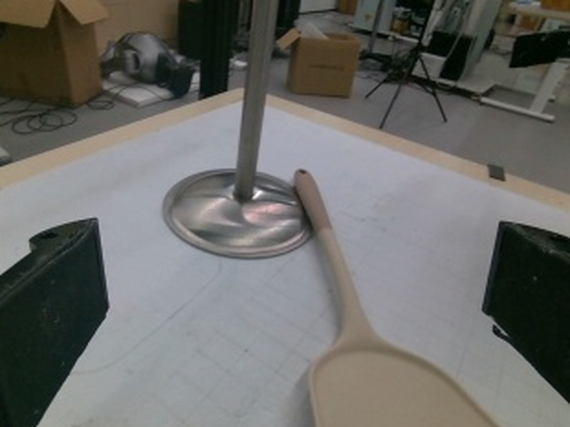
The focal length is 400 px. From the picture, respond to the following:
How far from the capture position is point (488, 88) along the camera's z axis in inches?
135.97

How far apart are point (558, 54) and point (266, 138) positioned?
319 mm

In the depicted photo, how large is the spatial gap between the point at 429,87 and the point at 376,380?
3.461 metres

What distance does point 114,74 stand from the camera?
233.6 cm

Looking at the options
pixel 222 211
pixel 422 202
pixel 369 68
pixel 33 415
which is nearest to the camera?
pixel 33 415

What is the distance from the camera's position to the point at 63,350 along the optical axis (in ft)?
0.219

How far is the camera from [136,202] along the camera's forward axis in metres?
0.371

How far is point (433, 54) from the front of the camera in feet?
11.147

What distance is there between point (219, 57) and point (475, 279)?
1.281 meters

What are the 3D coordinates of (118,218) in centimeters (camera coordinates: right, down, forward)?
(-15.0, 0.5, 34.6)

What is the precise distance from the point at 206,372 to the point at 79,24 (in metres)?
2.192

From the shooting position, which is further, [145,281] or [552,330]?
[145,281]

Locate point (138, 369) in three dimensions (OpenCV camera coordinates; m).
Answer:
(-0.089, 0.094, 0.233)

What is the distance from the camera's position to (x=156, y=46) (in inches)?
91.61

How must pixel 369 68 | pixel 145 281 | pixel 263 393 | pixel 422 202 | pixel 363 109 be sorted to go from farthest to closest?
pixel 369 68
pixel 363 109
pixel 422 202
pixel 145 281
pixel 263 393

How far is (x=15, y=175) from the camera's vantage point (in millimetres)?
385

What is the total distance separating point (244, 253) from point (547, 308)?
273mm

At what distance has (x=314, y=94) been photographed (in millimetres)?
2792

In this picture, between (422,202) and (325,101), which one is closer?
(422,202)

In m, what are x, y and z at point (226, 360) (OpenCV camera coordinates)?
(-0.037, 0.093, 0.249)

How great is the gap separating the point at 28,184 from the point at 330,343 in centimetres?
31.8

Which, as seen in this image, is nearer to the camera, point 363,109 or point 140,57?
point 140,57

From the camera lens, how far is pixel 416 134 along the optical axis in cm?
246.9
